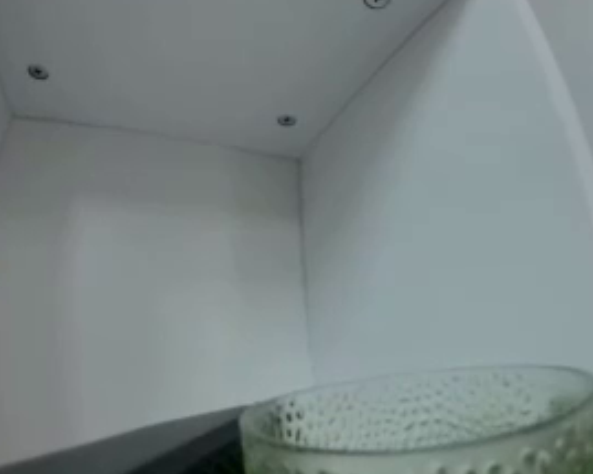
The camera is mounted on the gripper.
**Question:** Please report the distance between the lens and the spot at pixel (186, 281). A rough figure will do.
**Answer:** Depth: 27 cm.

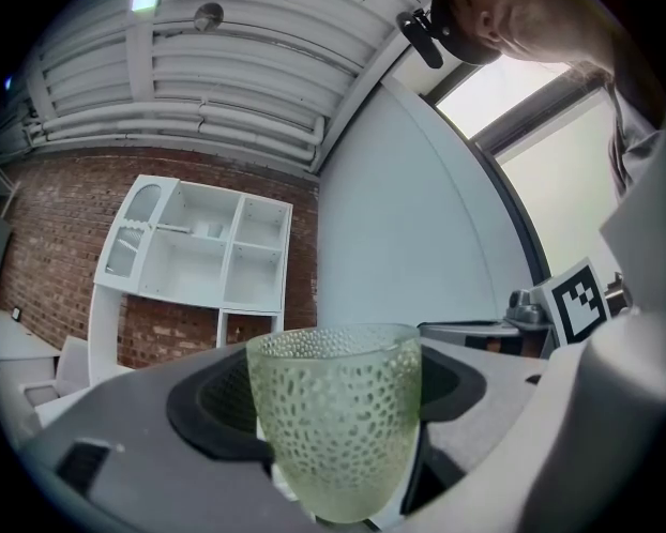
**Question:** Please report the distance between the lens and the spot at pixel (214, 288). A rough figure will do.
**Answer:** Depth: 82 cm.

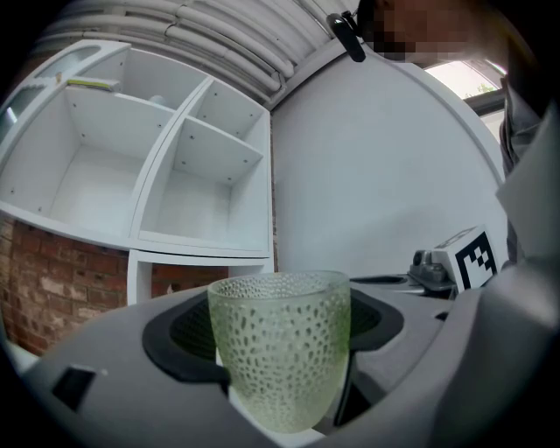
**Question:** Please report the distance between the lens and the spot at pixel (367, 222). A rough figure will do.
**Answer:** Depth: 46 cm.

